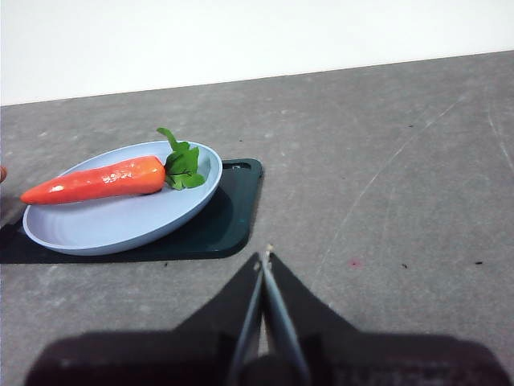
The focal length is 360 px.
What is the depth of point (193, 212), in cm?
32.8
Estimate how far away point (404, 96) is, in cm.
55.1
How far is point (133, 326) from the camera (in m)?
0.265
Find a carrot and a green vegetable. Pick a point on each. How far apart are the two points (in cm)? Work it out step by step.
Carrot: at (141, 174), depth ≈ 37.4 cm
Green vegetable: at (181, 166), depth ≈ 39.8 cm
Difference in the image plane ≈ 3.6 cm
Depth difference = 39.8 − 37.4 = 2.4 cm
Total distance = √(difference in the image plane² + depth difference²) = √(3.6² + 2.4²) = 4.3 cm
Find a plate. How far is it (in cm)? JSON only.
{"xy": [124, 223], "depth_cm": 36.2}
